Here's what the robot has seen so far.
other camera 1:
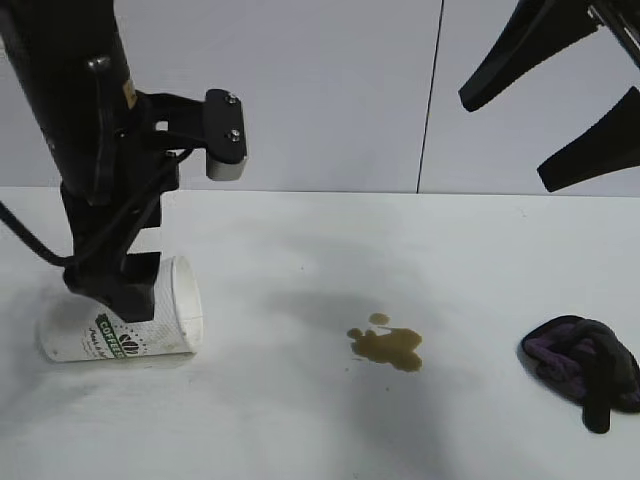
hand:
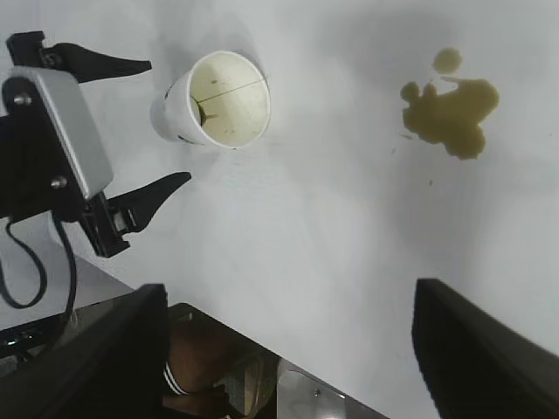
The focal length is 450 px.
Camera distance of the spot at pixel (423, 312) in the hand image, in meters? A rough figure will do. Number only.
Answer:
0.11
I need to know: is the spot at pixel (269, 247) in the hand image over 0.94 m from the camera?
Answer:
no
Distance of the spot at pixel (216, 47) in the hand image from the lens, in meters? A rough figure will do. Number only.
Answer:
0.45
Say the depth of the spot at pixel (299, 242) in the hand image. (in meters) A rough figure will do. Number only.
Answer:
0.40
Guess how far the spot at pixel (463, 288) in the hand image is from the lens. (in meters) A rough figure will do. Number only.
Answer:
0.32
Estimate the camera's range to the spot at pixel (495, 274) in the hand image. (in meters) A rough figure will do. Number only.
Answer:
0.30
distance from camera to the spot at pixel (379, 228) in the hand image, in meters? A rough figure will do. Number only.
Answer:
0.35
